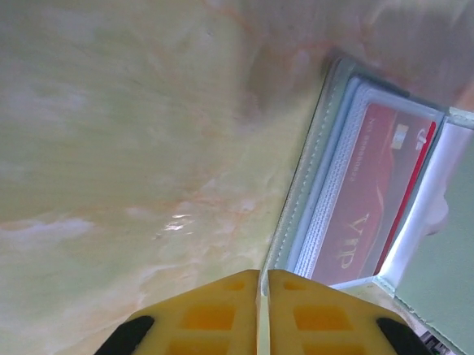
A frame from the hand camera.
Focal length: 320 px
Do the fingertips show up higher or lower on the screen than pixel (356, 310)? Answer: higher
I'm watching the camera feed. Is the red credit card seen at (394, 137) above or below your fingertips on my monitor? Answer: above
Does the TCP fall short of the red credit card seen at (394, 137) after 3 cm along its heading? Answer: yes
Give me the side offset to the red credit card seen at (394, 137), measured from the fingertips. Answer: 54 mm right
